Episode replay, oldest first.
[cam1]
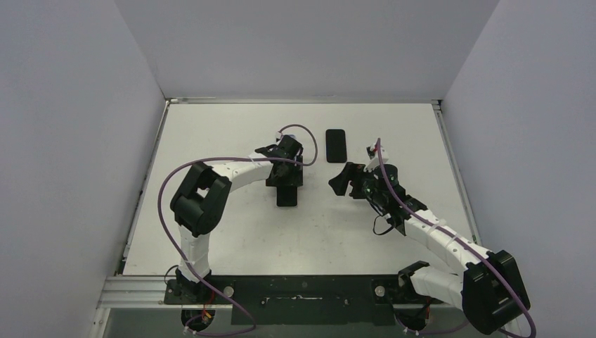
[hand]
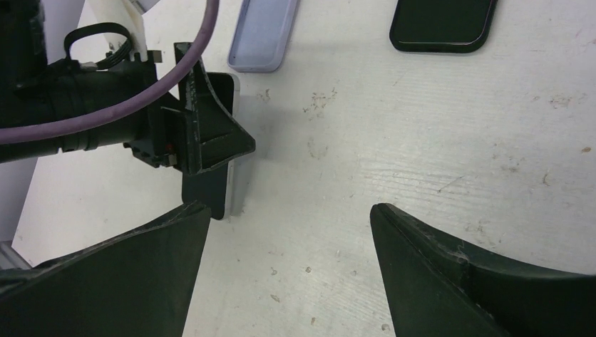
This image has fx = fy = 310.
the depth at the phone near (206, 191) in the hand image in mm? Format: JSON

{"estimate_mm": 325}

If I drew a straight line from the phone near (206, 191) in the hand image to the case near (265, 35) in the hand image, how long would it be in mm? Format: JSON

{"estimate_mm": 188}

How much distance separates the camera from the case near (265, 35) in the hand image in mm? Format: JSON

{"estimate_mm": 350}

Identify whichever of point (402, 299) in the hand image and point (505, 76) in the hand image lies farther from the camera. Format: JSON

{"estimate": "point (505, 76) in the hand image"}

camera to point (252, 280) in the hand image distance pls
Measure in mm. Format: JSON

{"estimate_mm": 308}

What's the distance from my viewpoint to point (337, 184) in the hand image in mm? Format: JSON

{"estimate_mm": 280}

